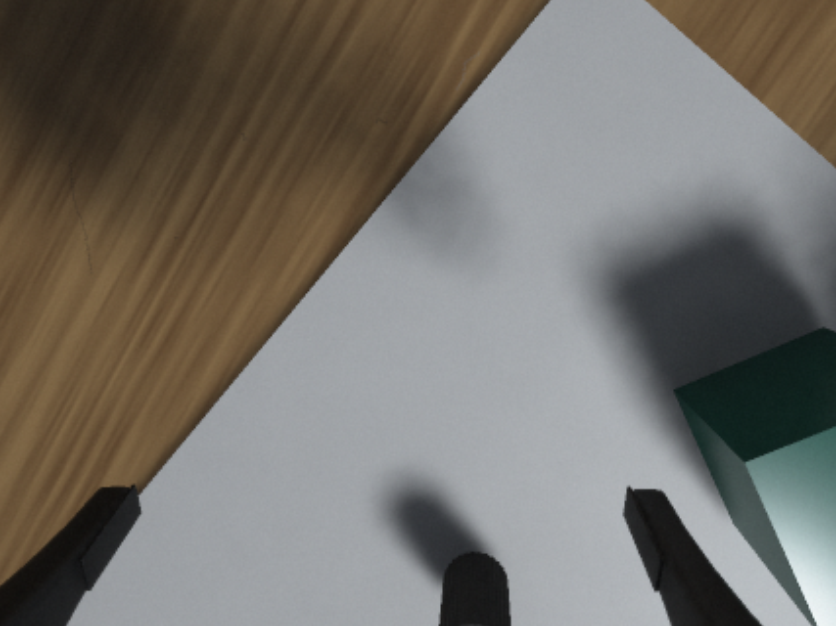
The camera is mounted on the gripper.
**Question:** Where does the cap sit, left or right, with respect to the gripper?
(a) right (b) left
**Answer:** (a) right

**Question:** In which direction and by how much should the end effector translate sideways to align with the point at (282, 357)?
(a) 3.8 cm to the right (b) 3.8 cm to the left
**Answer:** (b) 3.8 cm to the left

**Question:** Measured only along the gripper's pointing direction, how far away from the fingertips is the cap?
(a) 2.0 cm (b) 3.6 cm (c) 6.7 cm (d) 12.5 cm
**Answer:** (a) 2.0 cm

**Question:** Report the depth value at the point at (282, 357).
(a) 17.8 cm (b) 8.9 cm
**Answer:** (a) 17.8 cm

